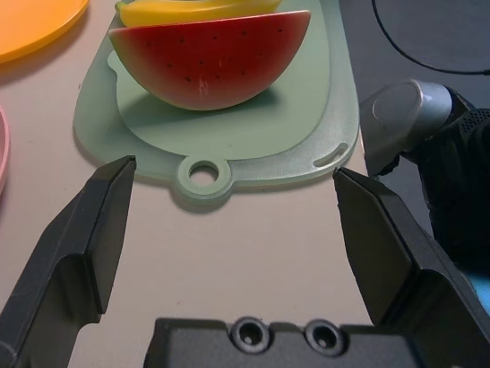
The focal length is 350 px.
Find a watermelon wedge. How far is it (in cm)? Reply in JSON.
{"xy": [203, 65], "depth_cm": 22.3}
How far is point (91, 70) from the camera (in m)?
0.286
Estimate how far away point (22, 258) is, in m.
0.194
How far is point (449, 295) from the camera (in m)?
0.073
